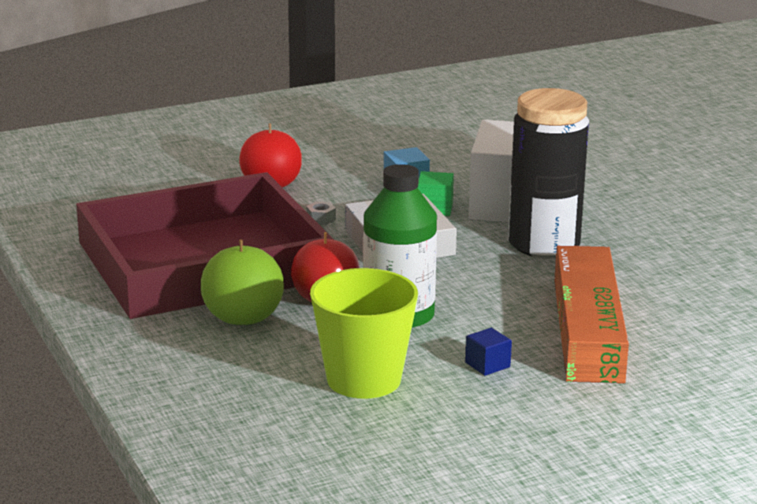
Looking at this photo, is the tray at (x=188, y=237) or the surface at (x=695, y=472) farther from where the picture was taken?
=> The tray at (x=188, y=237).
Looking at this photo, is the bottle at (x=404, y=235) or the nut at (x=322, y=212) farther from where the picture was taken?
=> The nut.
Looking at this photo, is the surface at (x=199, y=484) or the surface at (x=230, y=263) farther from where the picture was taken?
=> The surface at (x=230, y=263).
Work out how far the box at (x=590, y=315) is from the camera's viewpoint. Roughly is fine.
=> 4 ft.
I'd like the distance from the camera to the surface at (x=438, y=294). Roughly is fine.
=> 5 ft.
